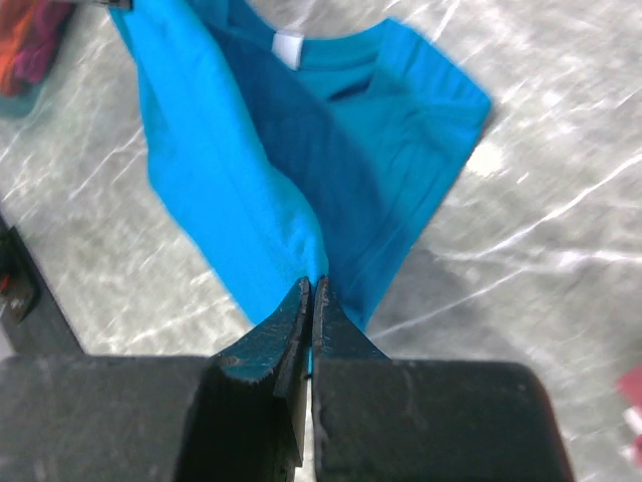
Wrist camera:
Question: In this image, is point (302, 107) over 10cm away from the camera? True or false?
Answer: True.

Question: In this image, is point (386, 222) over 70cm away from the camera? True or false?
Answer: False.

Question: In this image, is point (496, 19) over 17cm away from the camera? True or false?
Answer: True.

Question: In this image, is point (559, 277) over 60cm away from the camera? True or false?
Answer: False.

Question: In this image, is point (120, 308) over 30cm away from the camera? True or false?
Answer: True.

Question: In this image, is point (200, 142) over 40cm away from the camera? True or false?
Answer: False.

